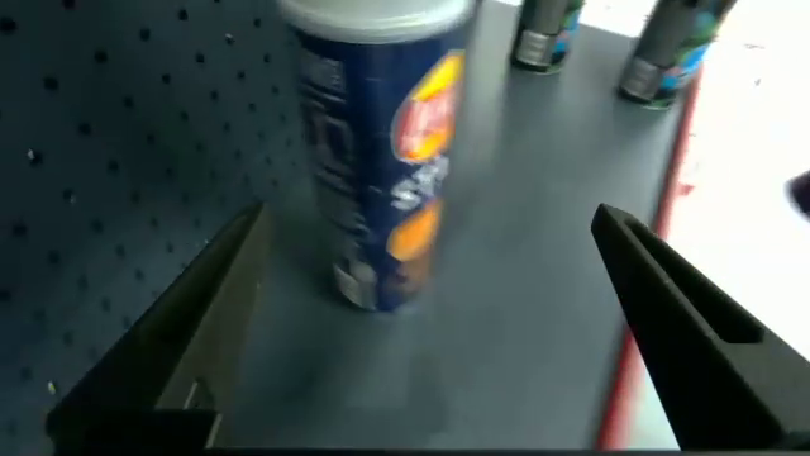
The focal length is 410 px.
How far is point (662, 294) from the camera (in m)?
0.092
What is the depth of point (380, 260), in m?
0.233
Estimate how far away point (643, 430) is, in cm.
24.9
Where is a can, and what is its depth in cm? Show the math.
Pixel: (544, 58)
Edges: (518, 25), (571, 39)
Apparent span = sqrt((571 - 518)**2 + (39 - 25)**2) = 55 px
True span ~ 5.9 cm
Depth = focal length * true span / apparent span = 410 * 5.9 / 55 = 44.0 cm
